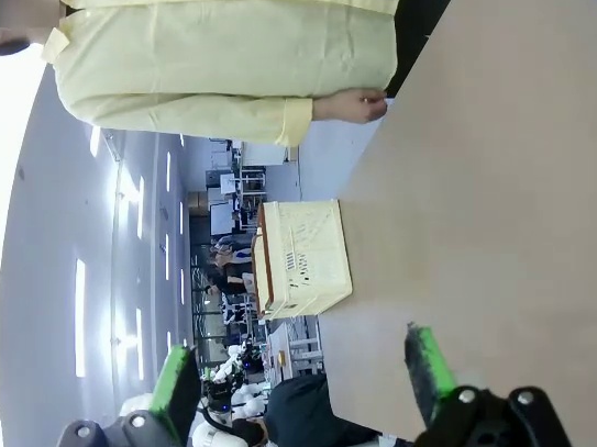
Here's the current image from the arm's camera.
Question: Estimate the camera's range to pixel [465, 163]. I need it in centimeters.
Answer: about 48.0 cm

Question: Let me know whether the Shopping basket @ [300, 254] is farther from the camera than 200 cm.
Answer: no

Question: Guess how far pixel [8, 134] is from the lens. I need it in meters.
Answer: about 2.166 m

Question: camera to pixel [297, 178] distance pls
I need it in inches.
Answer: about 221.2 in

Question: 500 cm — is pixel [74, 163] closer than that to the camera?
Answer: yes

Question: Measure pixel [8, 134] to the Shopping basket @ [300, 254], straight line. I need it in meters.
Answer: about 2.459 m

